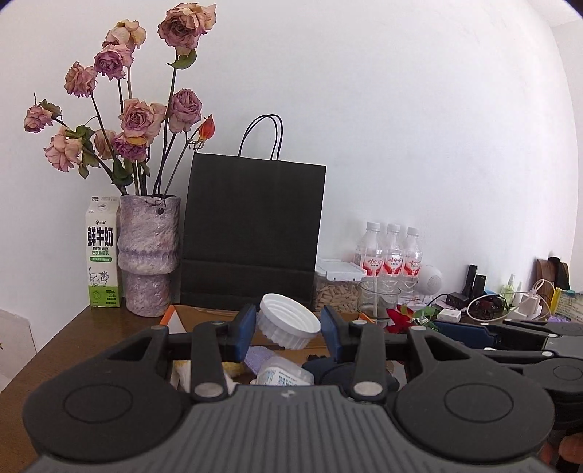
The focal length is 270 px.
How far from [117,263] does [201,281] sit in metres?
0.179

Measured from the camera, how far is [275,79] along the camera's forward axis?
0.553 m

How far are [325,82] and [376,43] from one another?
0.730 ft

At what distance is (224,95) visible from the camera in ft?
1.773

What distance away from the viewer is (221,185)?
47.9 centimetres

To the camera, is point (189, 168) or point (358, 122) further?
point (358, 122)

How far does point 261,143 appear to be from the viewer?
0.574 meters

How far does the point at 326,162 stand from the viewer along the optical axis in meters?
0.608

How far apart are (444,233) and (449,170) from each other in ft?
0.605

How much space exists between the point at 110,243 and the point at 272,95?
0.478 m

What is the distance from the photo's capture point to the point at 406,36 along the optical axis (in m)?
0.582

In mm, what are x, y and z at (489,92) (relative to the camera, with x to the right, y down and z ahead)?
(721, -546, 660)

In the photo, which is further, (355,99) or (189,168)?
(355,99)

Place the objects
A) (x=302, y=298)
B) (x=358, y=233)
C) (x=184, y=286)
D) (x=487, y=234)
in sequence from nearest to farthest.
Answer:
(x=184, y=286), (x=302, y=298), (x=358, y=233), (x=487, y=234)

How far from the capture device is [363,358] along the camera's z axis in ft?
0.246

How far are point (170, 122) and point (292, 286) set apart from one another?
37.1 cm

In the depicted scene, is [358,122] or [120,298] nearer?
[120,298]

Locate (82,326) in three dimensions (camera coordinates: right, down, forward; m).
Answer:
(-0.387, 0.155, 0.384)

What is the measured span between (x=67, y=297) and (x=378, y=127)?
93.0 centimetres

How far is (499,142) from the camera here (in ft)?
2.282

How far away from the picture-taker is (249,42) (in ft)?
1.716

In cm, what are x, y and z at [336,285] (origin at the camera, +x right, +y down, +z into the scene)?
(9.5, 8.3, 54.1)

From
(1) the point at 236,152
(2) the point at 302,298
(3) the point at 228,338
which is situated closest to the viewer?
(3) the point at 228,338
